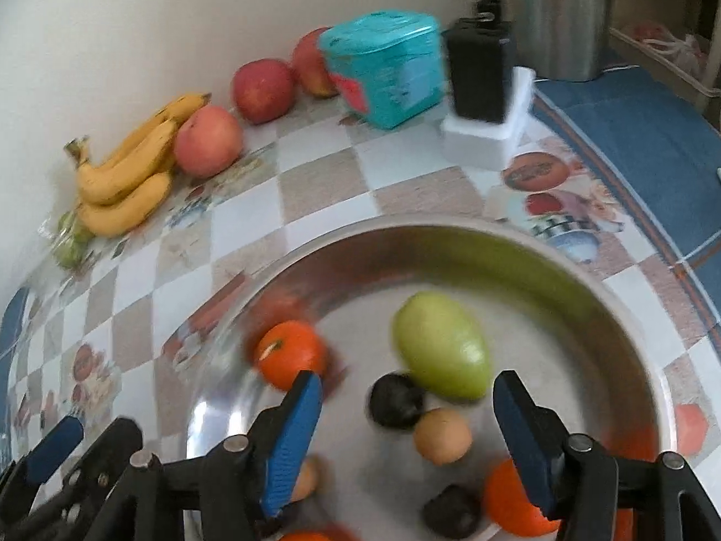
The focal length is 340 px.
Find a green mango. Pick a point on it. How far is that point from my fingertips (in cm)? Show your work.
Where the fingertips would meet: pixel (407, 383), depth ≈ 12.9 cm
Green mango: pixel (438, 338), depth ≈ 14.0 cm
Ahead = object depth - fingertip depth = 14.0 - 12.9 = 1.1 cm
Right of the fingertips ≈ 1.3 cm
Down from the fingertips ≈ -1.6 cm
Total distance = sqrt(ahead^2 + right^2 + down^2) = sqrt(1.1^2 + 1.3^2 + (-1.6)^2) = 2.3 cm
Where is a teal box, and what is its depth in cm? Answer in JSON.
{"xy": [383, 58], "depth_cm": 20.3}
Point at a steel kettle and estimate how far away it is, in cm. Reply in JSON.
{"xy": [573, 46], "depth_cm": 24.4}
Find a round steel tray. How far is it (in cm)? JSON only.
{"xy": [552, 325], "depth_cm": 15.7}
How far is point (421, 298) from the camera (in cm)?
15.0
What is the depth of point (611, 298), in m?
0.134
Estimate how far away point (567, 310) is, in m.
0.150
